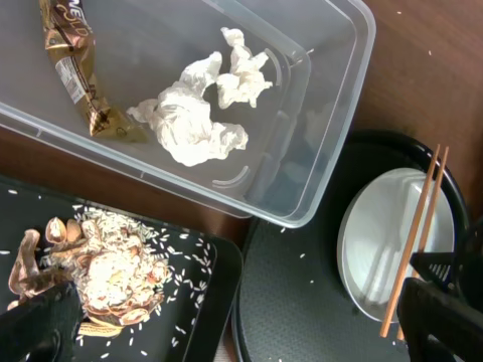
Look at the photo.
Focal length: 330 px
the brown wrapper lateral offset relative to the gripper:
left 12.3 centimetres
fingertip approach distance the brown wrapper:
18.1 centimetres
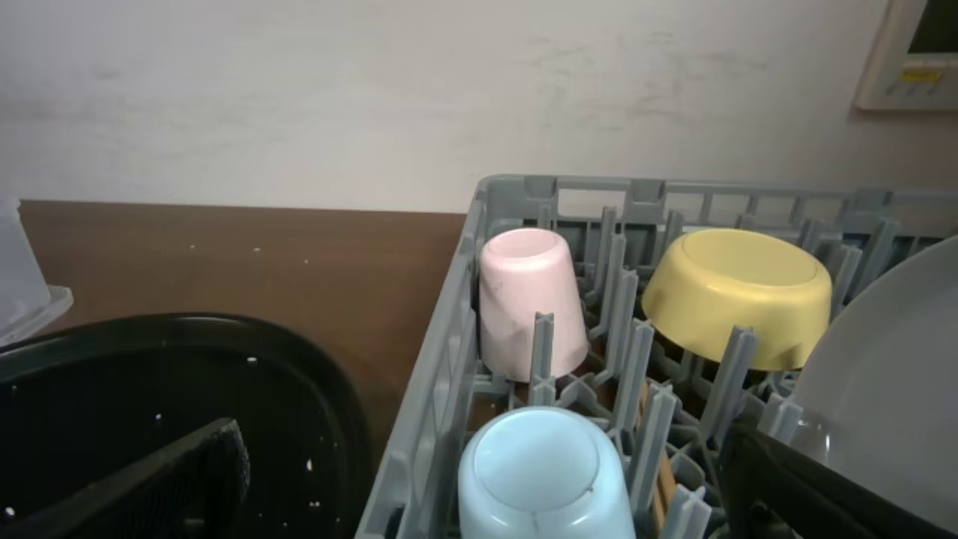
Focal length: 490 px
the pink cup lateral offset relative to the gripper:
right 3.1 centimetres
fingertip approach distance the pink cup:
19.7 centimetres
